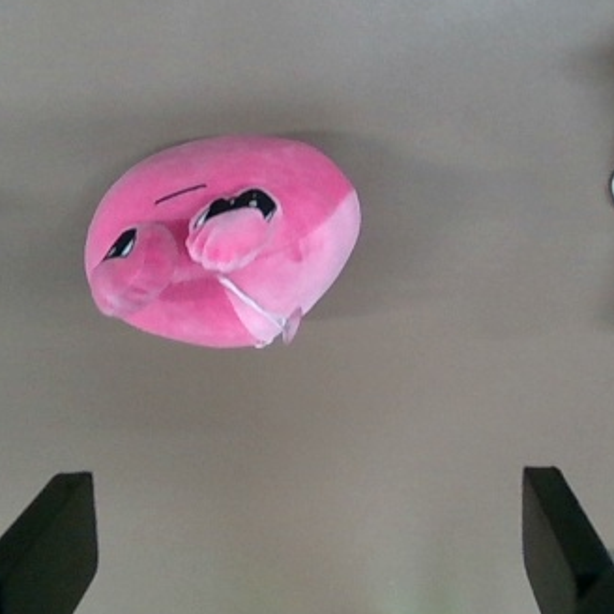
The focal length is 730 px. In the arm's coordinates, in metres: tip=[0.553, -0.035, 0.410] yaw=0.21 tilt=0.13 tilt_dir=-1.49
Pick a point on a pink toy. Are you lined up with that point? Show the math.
Pink toy: pixel (223, 234)
Going straight down, the gripper lands at: (345, 180)
Error right in the image ≈ -0.062 m
Error up in the image ≈ -0.004 m
Image right, in the arm's axes = (cos(yaw), sin(yaw)) = (cos(0.21), sin(0.21)) = (0.978, 0.208)
Image up, in the arm's axes = (-sin(yaw), cos(yaw)) = (-0.208, 0.978)
Move = error right × image right + error up × image up = -0.062 × (0.978, 0.208) + (-0.004) × (-0.208, 0.978) = (-0.060, -0.017) m
New position = tip + move = (0.553, -0.035) + (-0.060, -0.017) = (0.493, -0.052) m
Length of the move = √((-0.060)² + (-0.017)²) = 0.062 m
Lined up (within 0.02 m)? 0.062 ≥ 0.02, so no
